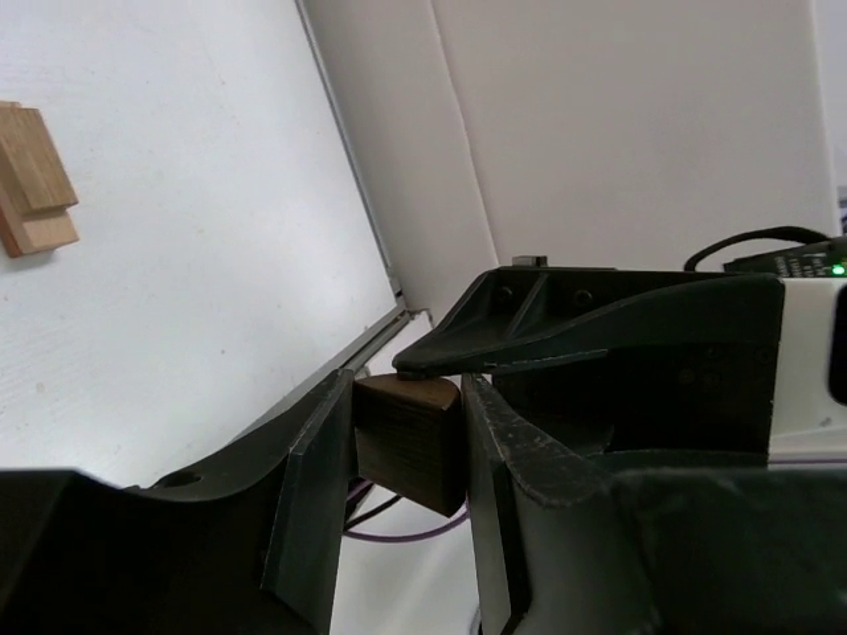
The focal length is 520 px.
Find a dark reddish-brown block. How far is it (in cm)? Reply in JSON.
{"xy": [408, 443], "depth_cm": 13.4}
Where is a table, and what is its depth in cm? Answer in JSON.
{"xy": [199, 225], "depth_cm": 46.1}
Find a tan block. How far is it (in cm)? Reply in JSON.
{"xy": [33, 179], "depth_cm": 30.6}
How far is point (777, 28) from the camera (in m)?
0.54
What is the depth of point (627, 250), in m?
0.68
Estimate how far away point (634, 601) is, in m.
0.04
